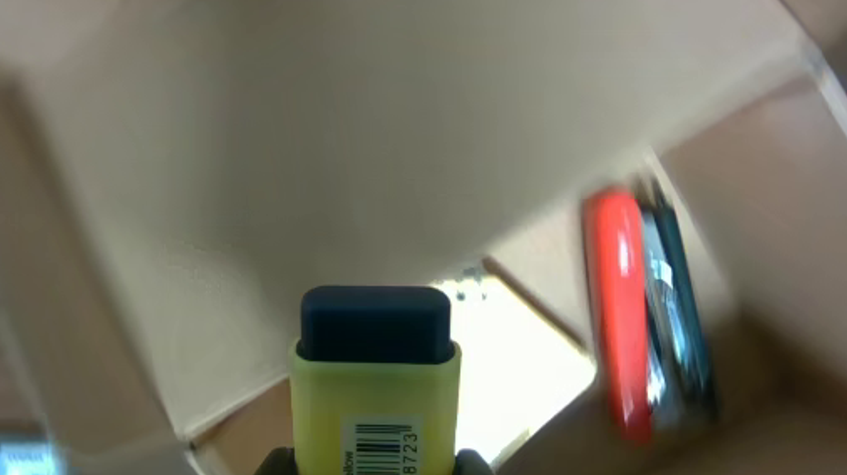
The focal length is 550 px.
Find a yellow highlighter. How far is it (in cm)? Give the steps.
Pixel: (375, 352)
Opposite edges: (295, 436), (454, 436)
Apparent span = 454 - 295 = 159 px
Real span ≈ 2.4 cm
Depth = focal length × real span / apparent span = 550 × 2.4 / 159 = 8.3 cm
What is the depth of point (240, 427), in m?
0.259
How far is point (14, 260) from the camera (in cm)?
25.7
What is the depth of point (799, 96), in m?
0.209
